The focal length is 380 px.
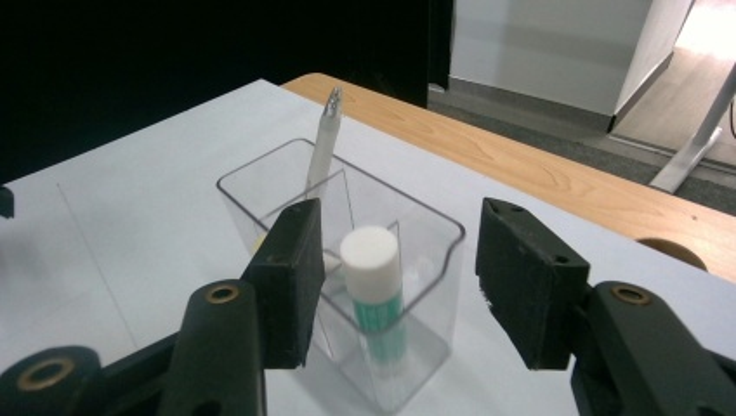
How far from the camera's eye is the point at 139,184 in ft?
1.294

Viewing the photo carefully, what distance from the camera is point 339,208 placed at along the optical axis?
0.227m

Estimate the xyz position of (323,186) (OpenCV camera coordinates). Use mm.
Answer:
(-23, -12, 208)

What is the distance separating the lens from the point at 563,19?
1382 millimetres

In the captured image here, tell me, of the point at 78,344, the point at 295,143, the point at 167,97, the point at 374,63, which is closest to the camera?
the point at 295,143

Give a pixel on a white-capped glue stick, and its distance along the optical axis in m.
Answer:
[374,286], 0.185 m

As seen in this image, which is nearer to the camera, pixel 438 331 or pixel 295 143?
pixel 438 331

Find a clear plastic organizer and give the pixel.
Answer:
(261, 205)

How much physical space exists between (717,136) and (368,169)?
1.563 meters

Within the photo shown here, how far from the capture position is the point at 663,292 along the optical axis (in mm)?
238

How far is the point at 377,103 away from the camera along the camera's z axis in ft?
1.695

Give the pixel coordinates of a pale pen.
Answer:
(322,137)

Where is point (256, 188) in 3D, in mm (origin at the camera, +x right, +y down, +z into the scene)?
(-64, -12, 219)

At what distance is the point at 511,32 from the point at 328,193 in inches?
64.18

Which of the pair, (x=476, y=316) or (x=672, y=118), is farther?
(x=672, y=118)

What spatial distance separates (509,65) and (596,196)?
1479 millimetres

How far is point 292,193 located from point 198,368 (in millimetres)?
187

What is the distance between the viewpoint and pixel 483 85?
175.9 cm

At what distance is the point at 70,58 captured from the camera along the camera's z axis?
713 millimetres

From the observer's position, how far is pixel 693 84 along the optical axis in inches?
66.28
